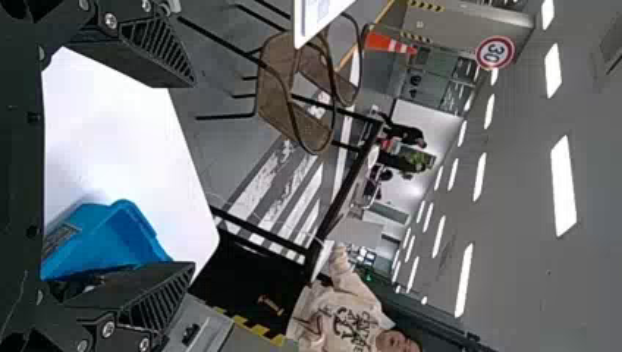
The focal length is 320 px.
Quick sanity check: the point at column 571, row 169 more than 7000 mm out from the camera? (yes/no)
no
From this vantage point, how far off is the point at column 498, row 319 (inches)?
145.1
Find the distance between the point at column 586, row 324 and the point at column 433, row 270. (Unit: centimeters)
499.8
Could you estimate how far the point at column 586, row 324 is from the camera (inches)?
92.1
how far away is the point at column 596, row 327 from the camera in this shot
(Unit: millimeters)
2241
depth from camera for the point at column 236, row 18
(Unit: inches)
72.7
